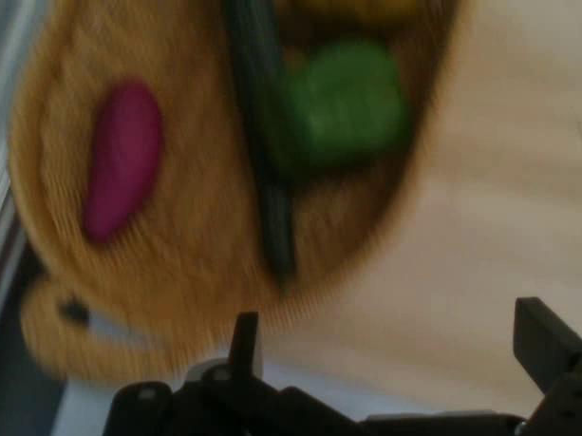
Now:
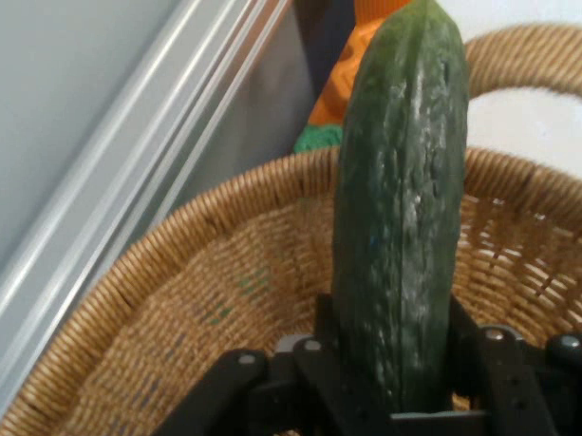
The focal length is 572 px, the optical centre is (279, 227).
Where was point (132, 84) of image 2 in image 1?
out of view
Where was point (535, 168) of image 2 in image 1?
out of view
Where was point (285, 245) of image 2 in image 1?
out of view
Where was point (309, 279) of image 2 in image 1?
out of view
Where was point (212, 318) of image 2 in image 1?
out of view
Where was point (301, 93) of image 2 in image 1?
out of view
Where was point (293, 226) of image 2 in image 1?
out of view
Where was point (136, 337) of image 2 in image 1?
out of view
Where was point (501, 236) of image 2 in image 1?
out of view
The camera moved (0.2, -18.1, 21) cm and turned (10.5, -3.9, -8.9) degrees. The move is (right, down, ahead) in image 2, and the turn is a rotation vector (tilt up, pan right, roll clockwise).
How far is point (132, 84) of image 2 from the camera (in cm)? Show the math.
Match in image 1: out of view, so can't triangulate
Depth ≈ 44.1 cm
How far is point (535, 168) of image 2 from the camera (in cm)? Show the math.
Match in image 1: out of view, so can't triangulate
Depth ≈ 21.8 cm
